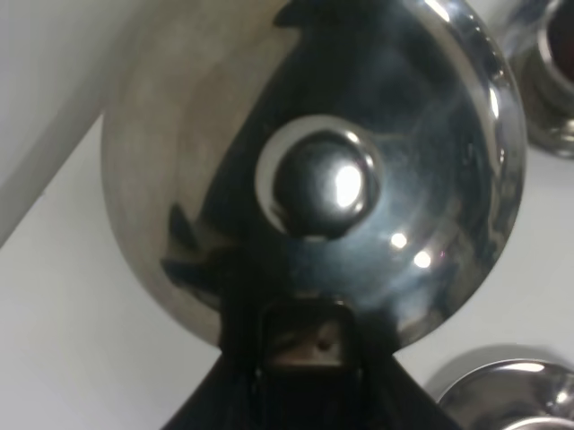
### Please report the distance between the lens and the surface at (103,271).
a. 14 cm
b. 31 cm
b

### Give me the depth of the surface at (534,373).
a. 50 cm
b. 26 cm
b

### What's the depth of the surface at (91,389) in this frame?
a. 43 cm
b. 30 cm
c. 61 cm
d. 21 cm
b

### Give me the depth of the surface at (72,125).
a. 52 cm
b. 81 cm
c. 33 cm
c

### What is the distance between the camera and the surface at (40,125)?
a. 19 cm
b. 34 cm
b

